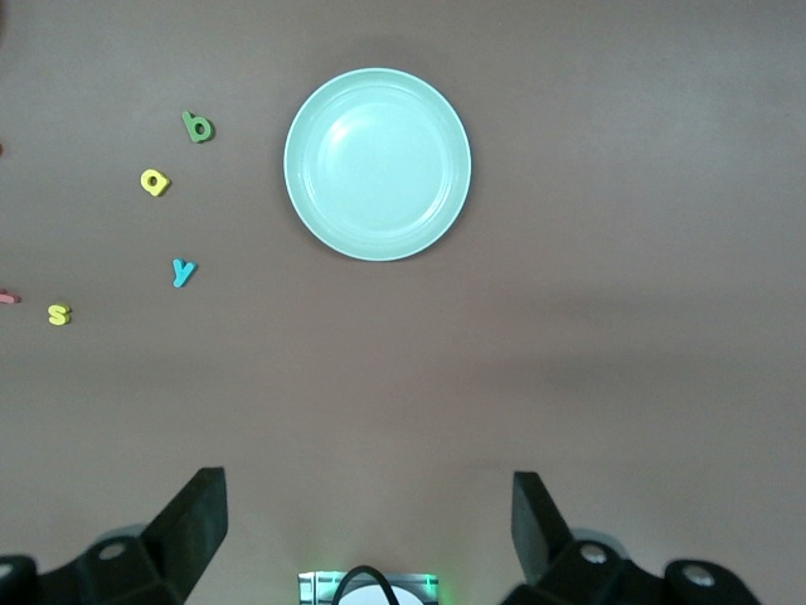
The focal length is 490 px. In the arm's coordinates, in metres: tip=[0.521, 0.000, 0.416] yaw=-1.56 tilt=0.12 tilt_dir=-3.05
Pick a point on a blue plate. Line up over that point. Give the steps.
Blue plate: pixel (375, 145)
Where the gripper would land: (389, 273)
Offset right in the image ≈ -0.013 m
Offset up in the image ≈ 0.142 m
Image right, in the arm's axes = (cos(yaw), sin(yaw)) = (cos(-1.56), sin(-1.56)) = (0.011, -1.000)
Image up, in the arm's axes = (-sin(yaw), cos(yaw)) = (1.000, 0.011)
Move = offset right · image right + offset up · image up = -0.013 · (0.011, -1.000) + 0.142 · (1.000, 0.011) = (0.142, 0.015) m
New position = tip + move = (0.521, 0.000) + (0.142, 0.015) = (0.663, 0.015) m
Distance to move = √(0.142² + 0.015²) = 0.143 m
Lined up already (within 0.02 m)? 0.143 ≥ 0.02, so no
